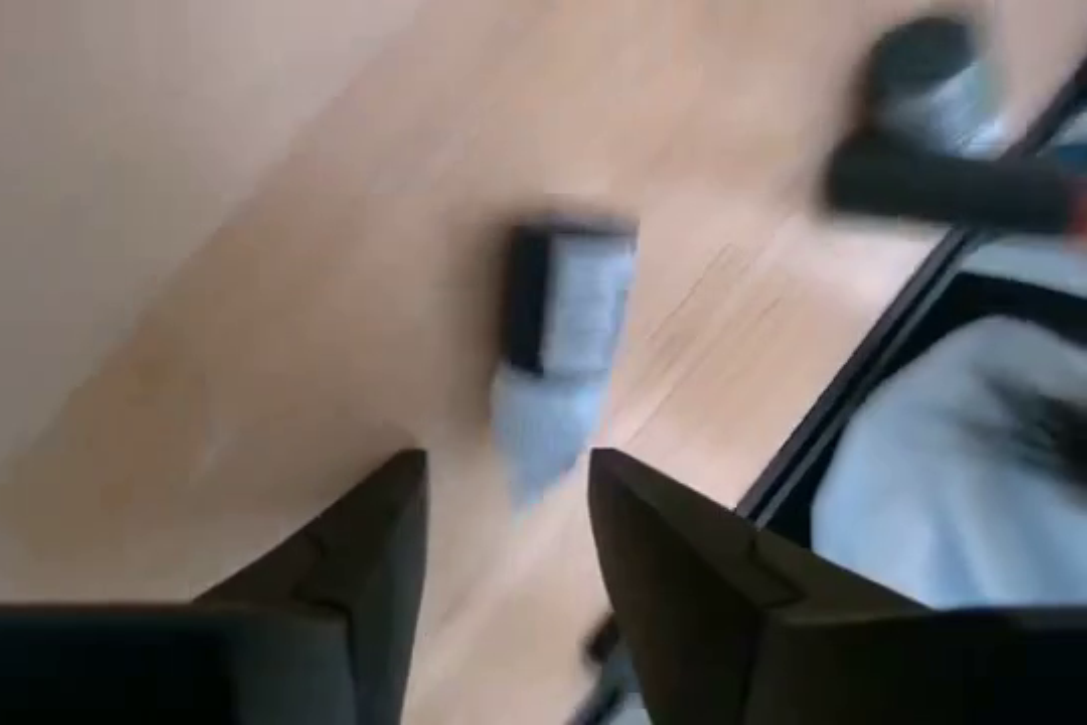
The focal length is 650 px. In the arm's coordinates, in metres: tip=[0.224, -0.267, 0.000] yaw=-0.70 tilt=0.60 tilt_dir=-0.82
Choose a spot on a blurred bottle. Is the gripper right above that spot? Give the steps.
Blurred bottle: at (554, 345)
Where the gripper would land: (474, 454)
Gap right in the picture ~ 0.006 m
Gap up in the picture ~ 0.024 m
Picture right, in the arm's axes = (cos(yaw), sin(yaw)) = (cos(-0.70), sin(-0.70)) = (0.765, -0.644)
Picture up, in the arm's axes = (-sin(yaw), cos(yaw)) = (0.644, 0.765)
Move = gap right * picture right + gap up * picture up = 0.006 * (0.765, -0.644) + 0.024 * (0.644, 0.765) = (0.020, 0.014) m
Goal = tip + move = (0.224, -0.267) + (0.020, 0.014) = (0.244, -0.253) m
Distance to move = sqrt(0.020**2 + 0.014**2) = 0.024 m
Lined up (within 0.02 m)? 0.024 >= 0.02, so no
